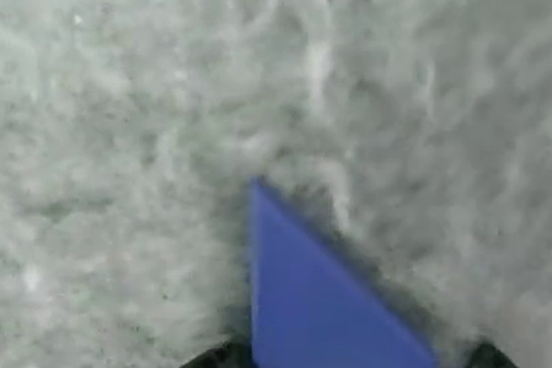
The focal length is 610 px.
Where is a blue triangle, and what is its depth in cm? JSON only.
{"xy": [335, 356], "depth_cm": 11.1}
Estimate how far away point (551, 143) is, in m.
0.104
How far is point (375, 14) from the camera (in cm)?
9.7
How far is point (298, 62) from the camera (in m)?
0.100
